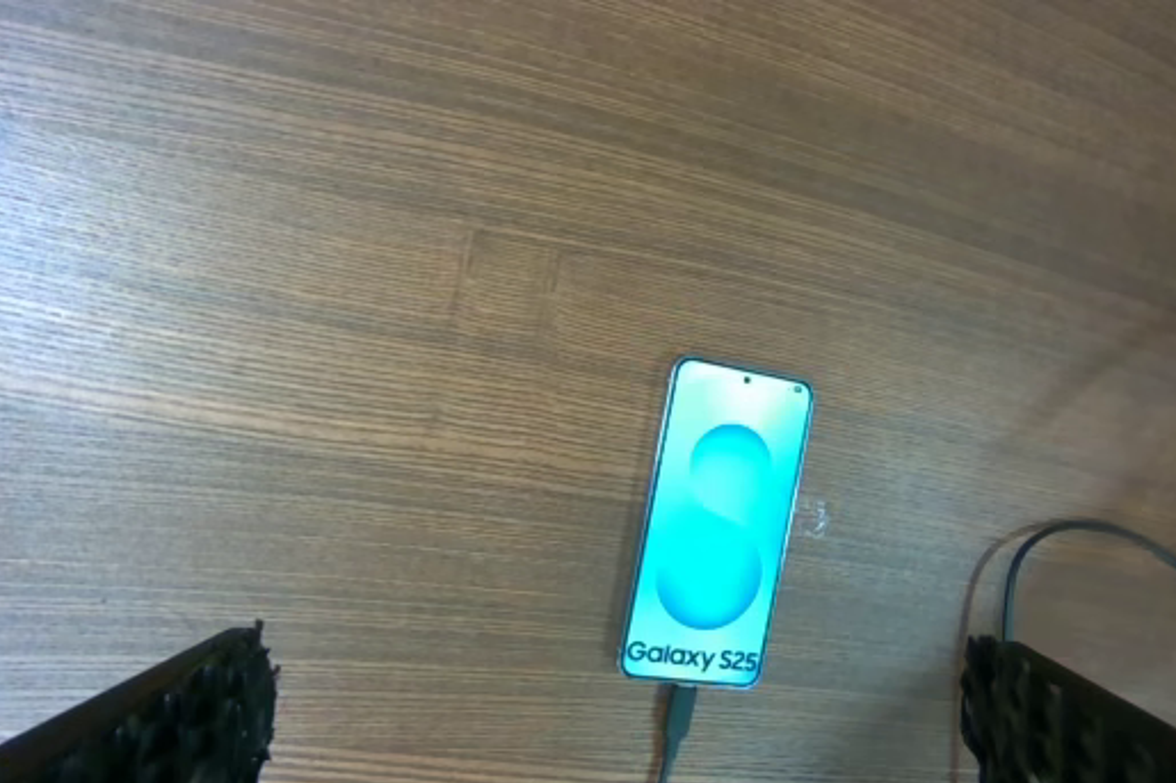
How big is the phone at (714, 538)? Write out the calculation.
Actual span ≈ 14.5 cm
Endpoints: (688, 680), (745, 370)
Span in pixels = √((745 − 688)² + (680 − 370)²) = 315 px
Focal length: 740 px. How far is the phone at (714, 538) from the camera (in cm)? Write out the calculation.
Depth = focal length × actual span ÷ span in pixels = 740 × 14.5 ÷ 315 = 34.1 cm
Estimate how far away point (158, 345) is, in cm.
28.0
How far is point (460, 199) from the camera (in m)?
0.310
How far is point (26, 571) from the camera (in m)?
0.271
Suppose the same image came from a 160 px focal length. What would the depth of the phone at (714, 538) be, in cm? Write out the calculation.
Depth = focal length × actual span ÷ span in pixels = 160 × 14.5 ÷ 315 = 7.4 cm
